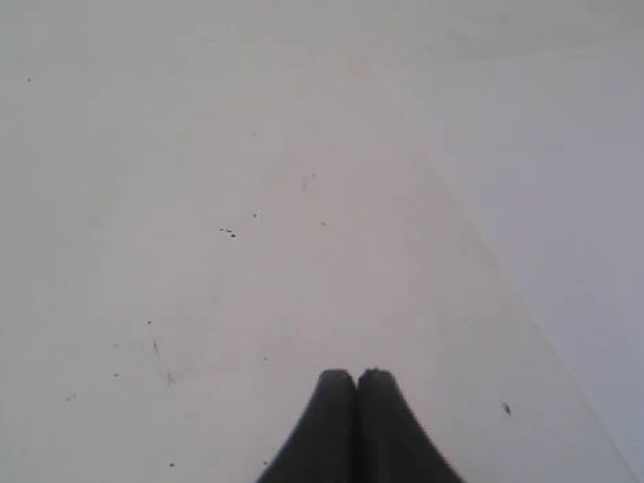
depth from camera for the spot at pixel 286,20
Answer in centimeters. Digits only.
45.6
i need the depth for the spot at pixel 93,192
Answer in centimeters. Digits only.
32.7
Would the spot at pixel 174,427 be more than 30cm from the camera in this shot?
no
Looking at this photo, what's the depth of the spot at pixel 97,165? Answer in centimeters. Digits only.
34.1
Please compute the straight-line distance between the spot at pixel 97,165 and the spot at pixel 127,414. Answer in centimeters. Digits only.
14.6
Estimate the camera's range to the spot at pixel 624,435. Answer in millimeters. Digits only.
247
